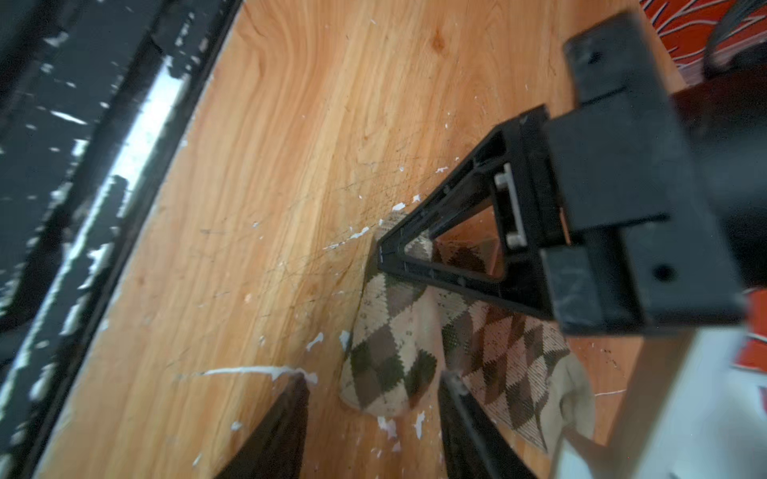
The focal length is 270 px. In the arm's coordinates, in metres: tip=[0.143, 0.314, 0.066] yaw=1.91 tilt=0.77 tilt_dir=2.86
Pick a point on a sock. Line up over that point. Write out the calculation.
Sock: at (390, 352)
Going straight down, the gripper lands at: (322, 349)
Offset right in the picture ≈ 0.022 m
Offset up in the picture ≈ 0.002 m
Picture right, in the arm's axes = (cos(yaw), sin(yaw)) = (cos(1.91), sin(1.91)) = (-0.333, 0.943)
Picture up, in the arm's axes = (-sin(yaw), cos(yaw)) = (-0.943, -0.333)
Move = offset right × picture right + offset up × picture up = 0.022 × (-0.333, 0.943) + 0.002 × (-0.943, -0.333) = (-0.009, 0.020) m
Target = tip + move = (0.143, 0.314) + (-0.009, 0.020) = (0.134, 0.334) m
Length of the move = √((-0.009)² + 0.020²) = 0.022 m
Lined up before moving (within 0.02 m)? 0.022 ≥ 0.02, so no
